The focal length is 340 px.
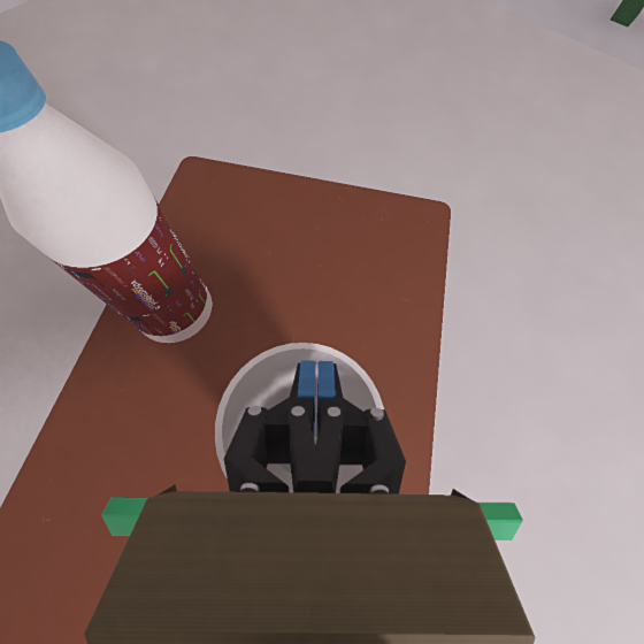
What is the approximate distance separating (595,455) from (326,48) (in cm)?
50.4

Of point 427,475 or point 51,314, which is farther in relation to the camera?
point 51,314

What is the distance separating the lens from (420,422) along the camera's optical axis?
0.246m

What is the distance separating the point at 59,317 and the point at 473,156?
411 millimetres

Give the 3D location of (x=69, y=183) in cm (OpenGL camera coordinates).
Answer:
(-10.1, 5.6, -13.6)

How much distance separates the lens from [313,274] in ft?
0.958

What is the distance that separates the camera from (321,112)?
0.375 m

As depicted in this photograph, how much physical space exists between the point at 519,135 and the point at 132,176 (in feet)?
1.285

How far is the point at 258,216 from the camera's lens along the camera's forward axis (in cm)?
31.5

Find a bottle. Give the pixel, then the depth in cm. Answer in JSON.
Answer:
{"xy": [92, 212], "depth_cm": 14.5}

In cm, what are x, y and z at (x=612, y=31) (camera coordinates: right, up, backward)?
(136.0, 136.0, -159.5)

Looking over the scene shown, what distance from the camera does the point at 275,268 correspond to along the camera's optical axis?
0.962 feet

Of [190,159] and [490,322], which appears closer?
[490,322]

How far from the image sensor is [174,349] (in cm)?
26.2

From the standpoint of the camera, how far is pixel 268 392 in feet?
0.633

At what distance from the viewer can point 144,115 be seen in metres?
0.365

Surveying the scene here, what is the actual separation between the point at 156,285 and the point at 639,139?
1.666ft
